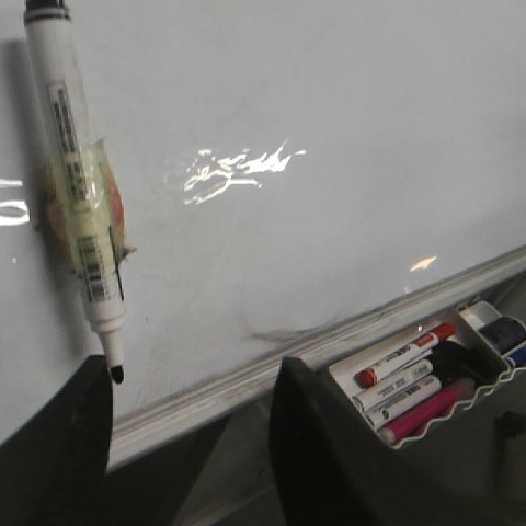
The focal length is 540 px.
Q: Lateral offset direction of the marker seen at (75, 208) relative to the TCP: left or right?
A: Left
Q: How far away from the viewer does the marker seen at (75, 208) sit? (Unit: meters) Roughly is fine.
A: 0.19 metres
